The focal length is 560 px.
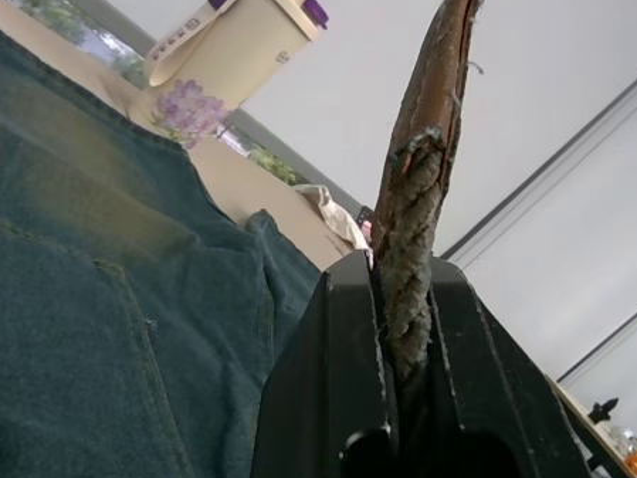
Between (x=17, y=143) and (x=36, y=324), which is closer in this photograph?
(x=36, y=324)

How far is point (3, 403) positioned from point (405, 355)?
15.6cm

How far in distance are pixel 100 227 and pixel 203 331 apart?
0.249 ft

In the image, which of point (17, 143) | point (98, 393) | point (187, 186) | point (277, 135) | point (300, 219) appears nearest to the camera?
point (98, 393)

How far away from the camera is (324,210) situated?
84.0 cm

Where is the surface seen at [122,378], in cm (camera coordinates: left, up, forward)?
(7.7, -5.5, 22.2)

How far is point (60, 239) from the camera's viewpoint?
10.11 inches

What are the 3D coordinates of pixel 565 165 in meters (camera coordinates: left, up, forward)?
(-0.598, 0.179, 1.316)

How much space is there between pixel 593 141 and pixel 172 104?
115.2cm

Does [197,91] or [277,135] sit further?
[277,135]

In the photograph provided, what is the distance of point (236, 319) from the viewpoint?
1.074ft

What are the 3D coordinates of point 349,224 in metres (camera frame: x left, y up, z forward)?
(-0.048, 0.022, 0.852)

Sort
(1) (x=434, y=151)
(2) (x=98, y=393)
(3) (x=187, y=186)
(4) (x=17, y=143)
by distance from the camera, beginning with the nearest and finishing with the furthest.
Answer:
(1) (x=434, y=151) < (2) (x=98, y=393) < (4) (x=17, y=143) < (3) (x=187, y=186)

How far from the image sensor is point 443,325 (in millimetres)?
64

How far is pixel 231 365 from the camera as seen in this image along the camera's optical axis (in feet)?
0.941

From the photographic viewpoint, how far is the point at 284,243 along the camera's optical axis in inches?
21.23

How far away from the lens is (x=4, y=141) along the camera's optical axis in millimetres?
277

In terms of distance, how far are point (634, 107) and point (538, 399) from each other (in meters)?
1.459

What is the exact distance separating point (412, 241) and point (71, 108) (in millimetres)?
377

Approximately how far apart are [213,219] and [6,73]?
16.1 centimetres

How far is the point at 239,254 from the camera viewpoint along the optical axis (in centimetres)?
39.0

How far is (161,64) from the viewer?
18.54 inches

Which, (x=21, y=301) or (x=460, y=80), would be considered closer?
(x=460, y=80)
